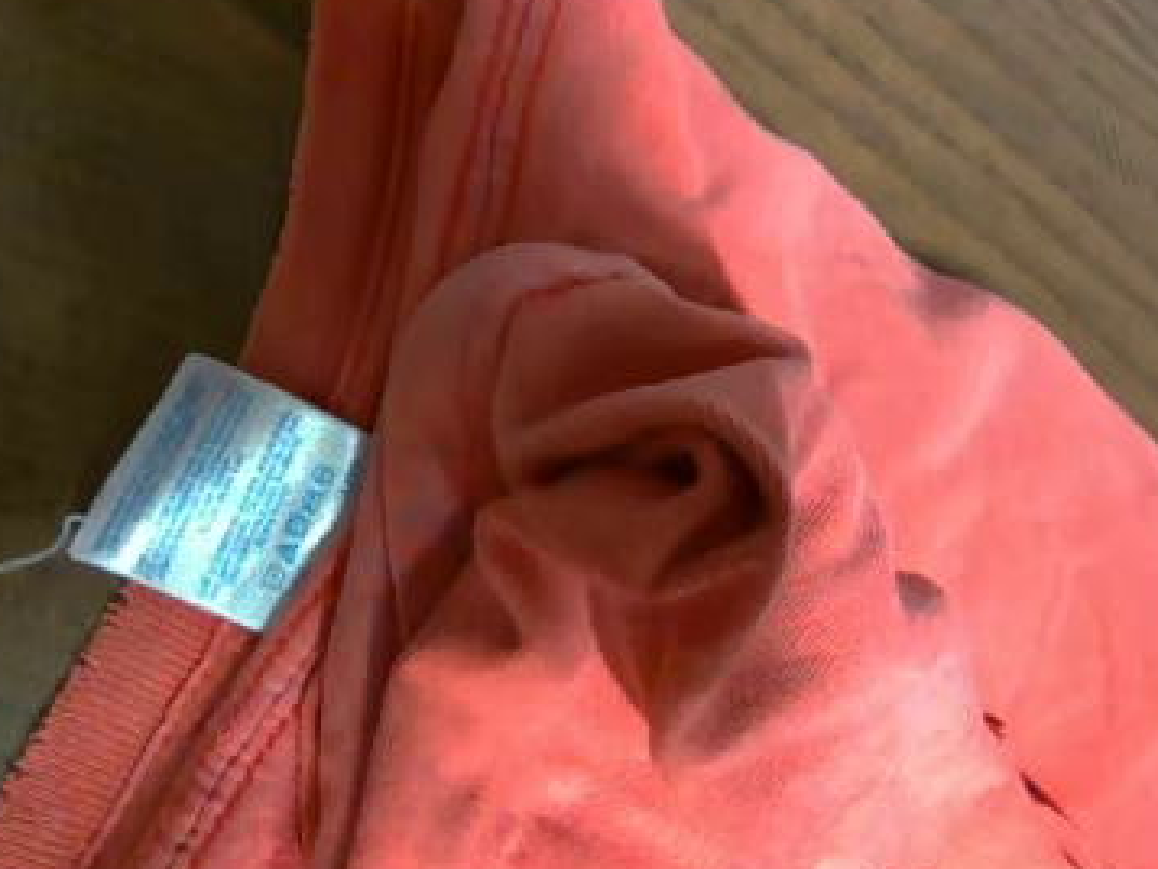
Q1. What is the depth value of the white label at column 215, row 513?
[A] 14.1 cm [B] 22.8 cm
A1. A

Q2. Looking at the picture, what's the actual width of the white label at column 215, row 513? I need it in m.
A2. 0.029 m

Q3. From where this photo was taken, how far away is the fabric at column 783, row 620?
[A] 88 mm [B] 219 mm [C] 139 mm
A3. C

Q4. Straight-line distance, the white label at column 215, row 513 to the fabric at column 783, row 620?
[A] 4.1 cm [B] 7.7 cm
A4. B

